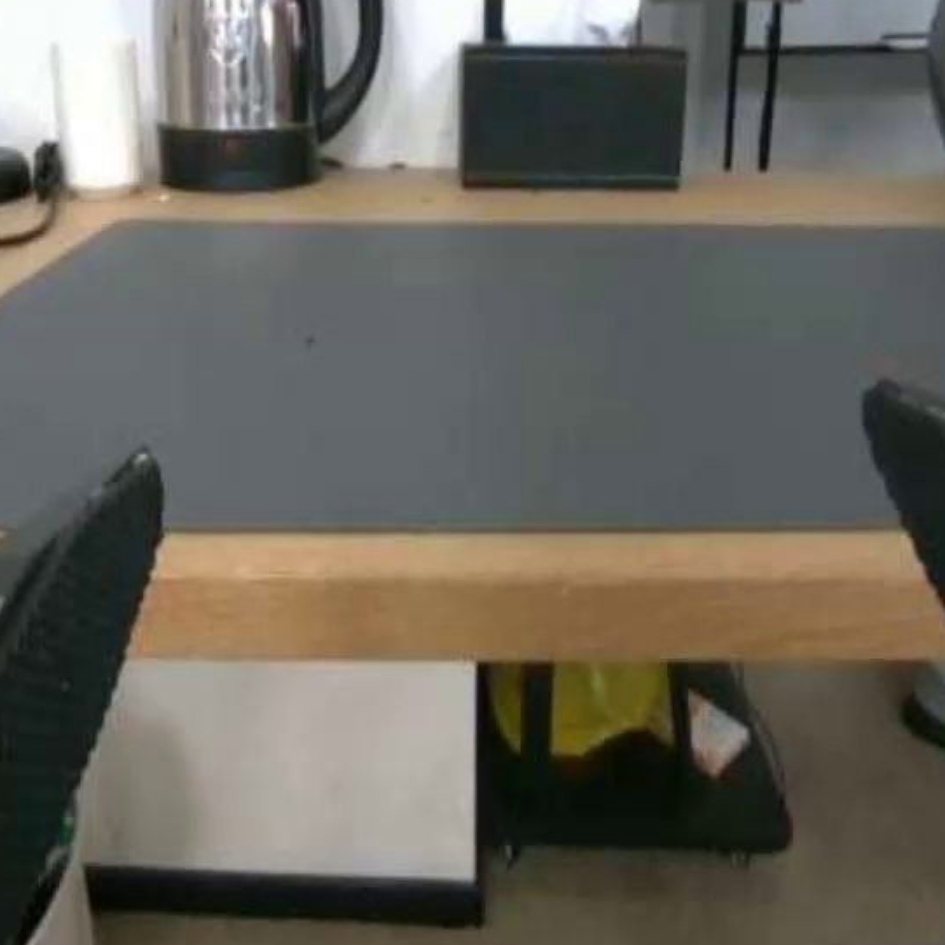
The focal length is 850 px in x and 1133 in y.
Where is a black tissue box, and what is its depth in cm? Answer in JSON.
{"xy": [556, 117], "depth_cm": 74.6}
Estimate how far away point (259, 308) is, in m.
0.438
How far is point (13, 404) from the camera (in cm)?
32.8
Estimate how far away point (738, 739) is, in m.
1.313
